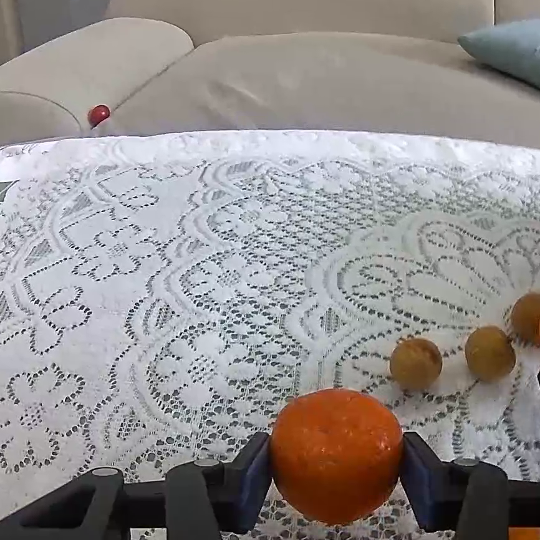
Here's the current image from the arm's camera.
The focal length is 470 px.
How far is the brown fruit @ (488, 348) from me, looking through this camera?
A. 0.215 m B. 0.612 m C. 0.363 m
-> A
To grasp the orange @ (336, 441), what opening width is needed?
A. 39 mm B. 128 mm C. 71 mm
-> A
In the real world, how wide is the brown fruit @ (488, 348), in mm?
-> 23 mm
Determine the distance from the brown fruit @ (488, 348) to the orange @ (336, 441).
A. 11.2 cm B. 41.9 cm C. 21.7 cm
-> A
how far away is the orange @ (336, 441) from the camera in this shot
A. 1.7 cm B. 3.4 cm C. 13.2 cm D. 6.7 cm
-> C
